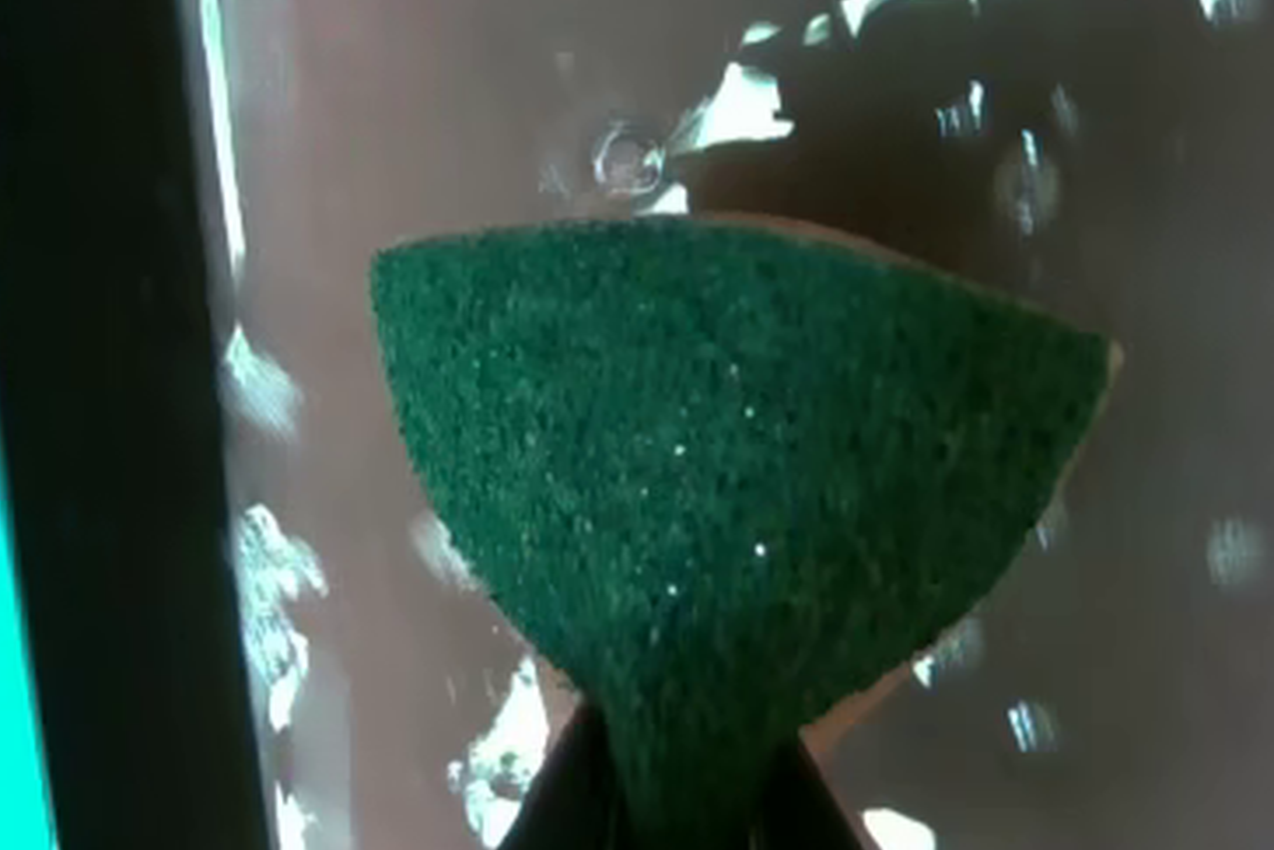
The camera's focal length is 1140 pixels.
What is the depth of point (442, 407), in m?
0.09
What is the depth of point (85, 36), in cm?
14.0
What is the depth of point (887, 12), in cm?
13.9
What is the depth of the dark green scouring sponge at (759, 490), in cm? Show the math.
Actual size: about 4.4 cm
Edges: (497, 232), (918, 647)
Size in pixels = sqrt((918 - 497)^2 + (647 - 232)^2) = 591 px
Depth = focal length * actual size / size in pixels = 1140 * 4.4 / 591 = 8.5 cm
